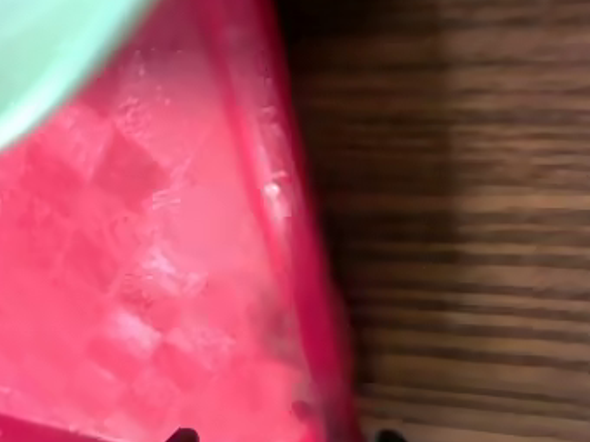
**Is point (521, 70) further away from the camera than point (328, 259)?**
No

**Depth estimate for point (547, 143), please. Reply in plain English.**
Along the camera's viewing axis, point (547, 143) is 6.5 centimeters out.

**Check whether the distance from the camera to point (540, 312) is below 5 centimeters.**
No

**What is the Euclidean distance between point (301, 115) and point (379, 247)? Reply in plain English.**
A straight line from point (301, 115) to point (379, 247) would be 2.2 centimeters long.

